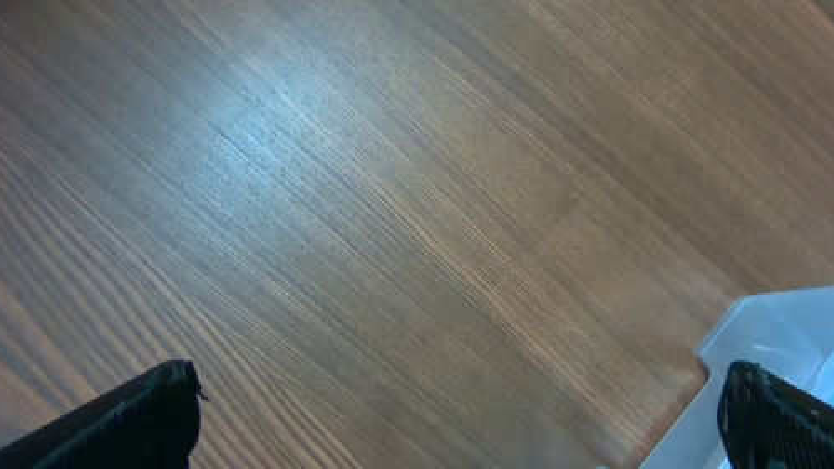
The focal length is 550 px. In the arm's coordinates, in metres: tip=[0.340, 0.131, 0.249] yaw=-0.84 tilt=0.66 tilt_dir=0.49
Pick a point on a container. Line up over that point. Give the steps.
Container: at (787, 330)
Spot straight below the gripper: (386, 320)
Gap right in the picture ≈ 0.269 m
Gap up in the picture ≈ -0.004 m
Picture right, in the arm's axes = (cos(yaw), sin(yaw)) = (cos(-0.84), sin(-0.84)) = (0.667, -0.745)
Picture up, in the arm's axes = (-sin(yaw), cos(yaw)) = (0.745, 0.667)
Move = gap right × picture right + gap up × picture up = 0.269 × (0.667, -0.745) + (-0.004) × (0.745, 0.667) = (0.176, -0.203) m
Goal = tip + move = (0.340, 0.131) + (0.176, -0.203) = (0.516, -0.072) m
Distance to move = √(0.176² + (-0.203)²) = 0.269 m
Lined up before the move (within 0.02 m)? 0.269 ≥ 0.02, so no
